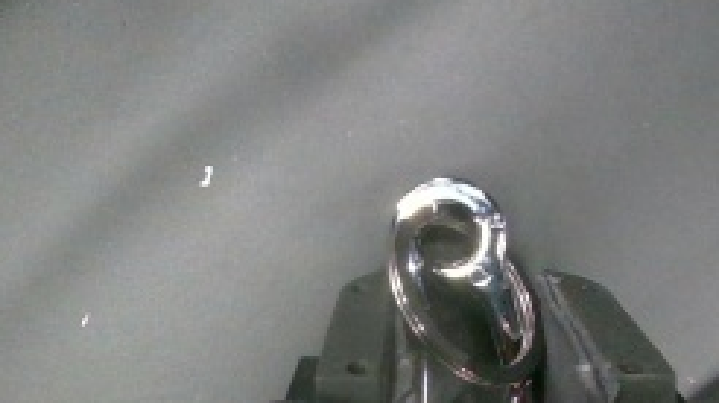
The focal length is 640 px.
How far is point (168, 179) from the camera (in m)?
0.108
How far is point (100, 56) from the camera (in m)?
0.104
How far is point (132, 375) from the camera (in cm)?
11.2
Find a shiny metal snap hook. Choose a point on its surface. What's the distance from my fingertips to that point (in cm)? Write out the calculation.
Where the fingertips would meet: at (466, 319), depth ≈ 11.2 cm
Shiny metal snap hook: at (463, 296), depth ≈ 9.1 cm
Ahead = object depth - fingertip depth = 9.1 - 11.2 = -2.1 cm
Right of the fingertips ≈ -0.3 cm
Down from the fingertips ≈ -0.5 cm
Distance = √(ahead² + right² + down²) = √((-2.1)² + (-0.3)² + (-0.5)²) = 2.2 cm
